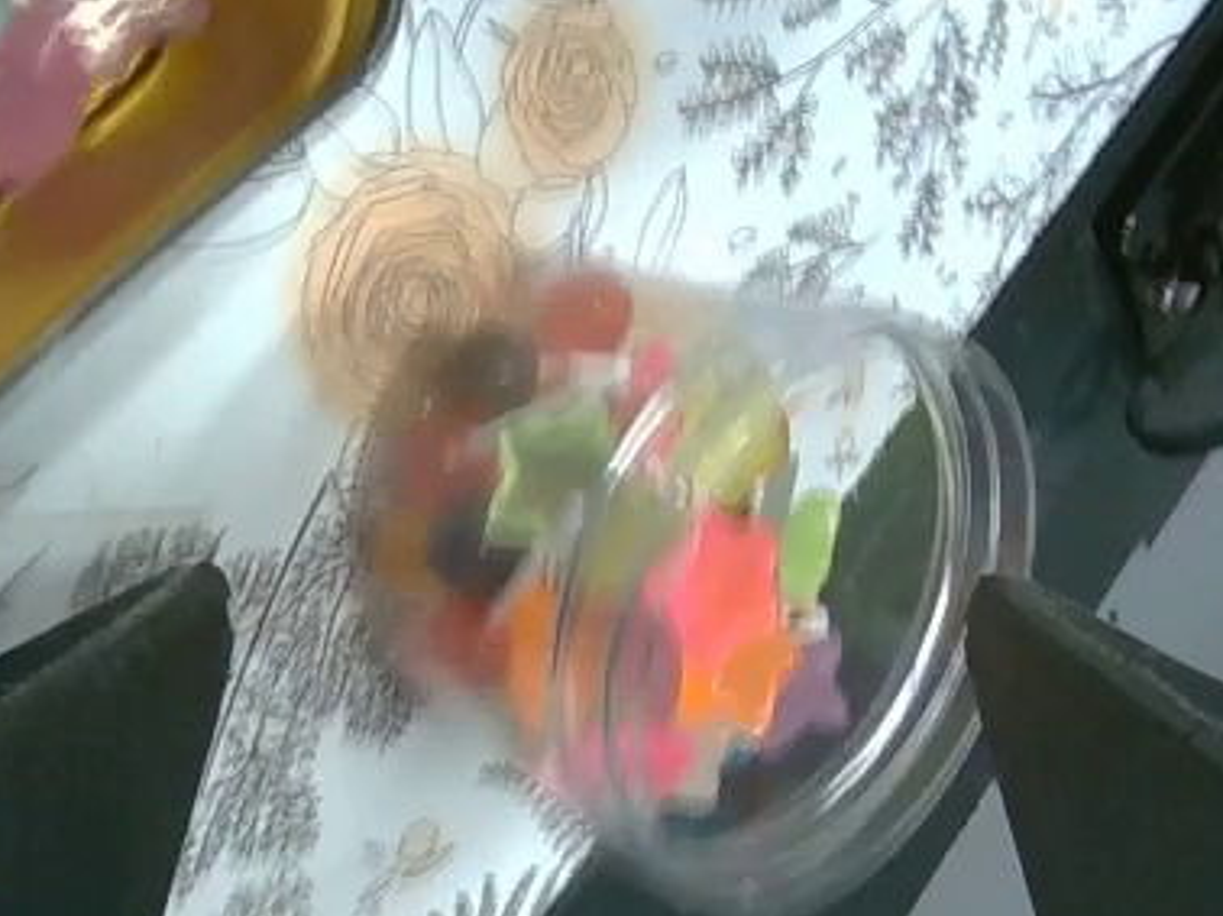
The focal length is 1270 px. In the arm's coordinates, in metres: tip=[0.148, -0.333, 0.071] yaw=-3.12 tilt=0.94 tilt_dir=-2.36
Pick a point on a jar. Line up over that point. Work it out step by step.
Jar: pixel (681, 525)
Going straight down, the gripper lands at: (370, 508)
Gap right in the picture ≈ 0.022 m
Gap up in the picture ≈ 0.003 m
Picture right, in the arm's axes = (cos(yaw), sin(yaw)) = (cos(-3.12), sin(-3.12)) = (-1.000, -0.022)
Picture up, in the arm's axes = (-sin(yaw), cos(yaw)) = (0.022, -1.000)
Move = gap right · picture right + gap up · picture up = 0.022 · (-1.000, -0.022) + 0.003 · (0.022, -1.000) = (-0.022, -0.003) m
New position = tip + move = (0.148, -0.333) + (-0.022, -0.003) = (0.126, -0.336) m
Length of the move = √((-0.022)² + (-0.003)²) = 0.022 m
Lined up to begin with (within 0.02 m)? 0.022 ≥ 0.02, so no
